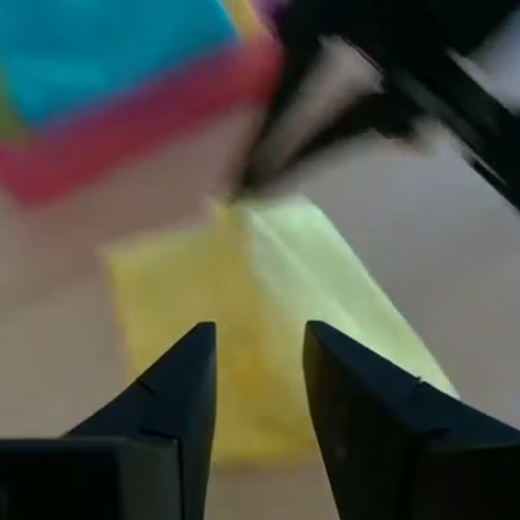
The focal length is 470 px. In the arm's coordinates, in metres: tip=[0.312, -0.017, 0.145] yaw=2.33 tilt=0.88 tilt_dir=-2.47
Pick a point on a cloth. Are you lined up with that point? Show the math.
Cloth: pixel (83, 49)
Spot straight below the gripper: (199, 450)
Gap right in the picture ≈ -0.082 m
Gap up in the picture ≈ 0.226 m
Picture right, in the arm's axes = (cos(yaw), sin(yaw)) = (cos(2.33), sin(2.33)) = (-0.688, 0.725)
Picture up, in the arm's axes = (-sin(yaw), cos(yaw)) = (-0.725, -0.688)
Move = gap right × picture right + gap up × picture up = -0.082 × (-0.688, 0.725) + 0.226 × (-0.725, -0.688) = (-0.107, -0.215) m
Goal = tip + move = (0.312, -0.017) + (-0.107, -0.215) = (0.205, -0.232) m
Length of the move = √((-0.107)² + (-0.215)²) = 0.240 m
Lined up (within 0.02 m)? 0.240 ≥ 0.02, so no
